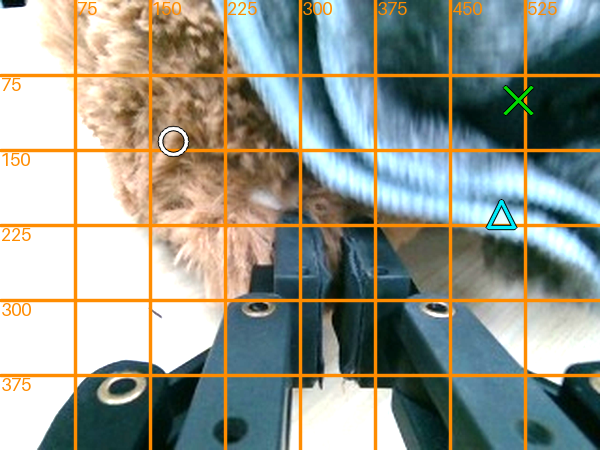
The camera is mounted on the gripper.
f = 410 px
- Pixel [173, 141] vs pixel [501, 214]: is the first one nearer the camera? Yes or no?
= No.
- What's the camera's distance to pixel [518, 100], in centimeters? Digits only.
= 9.0
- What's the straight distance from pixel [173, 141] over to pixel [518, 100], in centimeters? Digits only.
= 8.0
